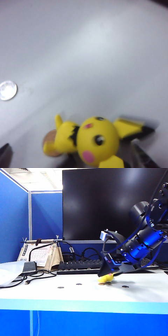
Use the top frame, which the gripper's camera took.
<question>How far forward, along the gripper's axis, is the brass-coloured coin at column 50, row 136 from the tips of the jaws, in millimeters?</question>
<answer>About 25 millimeters</answer>
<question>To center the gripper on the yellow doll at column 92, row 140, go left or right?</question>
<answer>Right</answer>
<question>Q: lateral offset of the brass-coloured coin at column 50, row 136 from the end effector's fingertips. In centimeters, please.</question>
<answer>Left 2.1 centimeters</answer>
